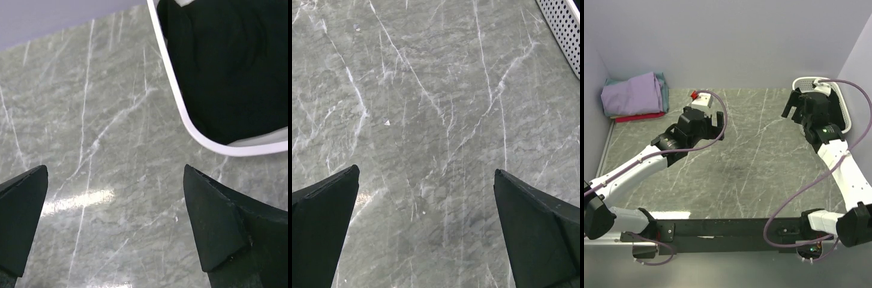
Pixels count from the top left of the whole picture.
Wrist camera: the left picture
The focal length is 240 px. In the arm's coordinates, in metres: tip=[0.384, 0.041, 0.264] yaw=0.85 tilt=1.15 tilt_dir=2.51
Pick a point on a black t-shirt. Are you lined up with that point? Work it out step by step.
Black t-shirt: pixel (237, 66)
Spot straight below the gripper: (153, 194)
Error right in the image ≈ 0.146 m
Error up in the image ≈ 0.199 m
Image right, in the arm's axes = (cos(yaw), sin(yaw)) = (cos(0.85), sin(0.85)) = (0.660, 0.751)
Image up, in the arm's axes = (-sin(yaw), cos(yaw)) = (-0.751, 0.660)
Move = error right × image right + error up × image up = 0.146 × (0.660, 0.751) + 0.199 × (-0.751, 0.660) = (-0.053, 0.241) m
Target = tip + move = (0.384, 0.041) + (-0.053, 0.241) = (0.331, 0.282) m
Distance to move = √((-0.053)² + 0.241²) = 0.247 m
Lined up (within 0.02 m)? 0.247 ≥ 0.02, so no
